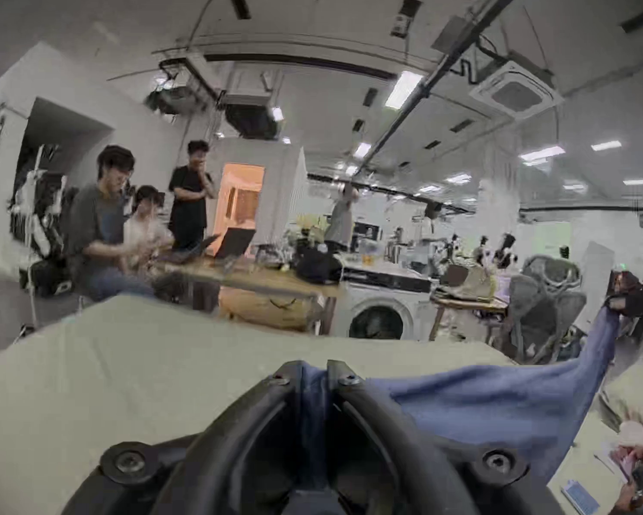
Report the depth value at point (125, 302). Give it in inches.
36.4 in, roughly.
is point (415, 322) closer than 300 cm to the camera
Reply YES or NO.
YES
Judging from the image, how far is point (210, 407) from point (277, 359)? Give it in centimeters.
I'd say 35.1 cm.
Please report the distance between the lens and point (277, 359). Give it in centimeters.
83.5 cm from the camera.
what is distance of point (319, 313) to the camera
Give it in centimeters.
About 146.7 cm from the camera.
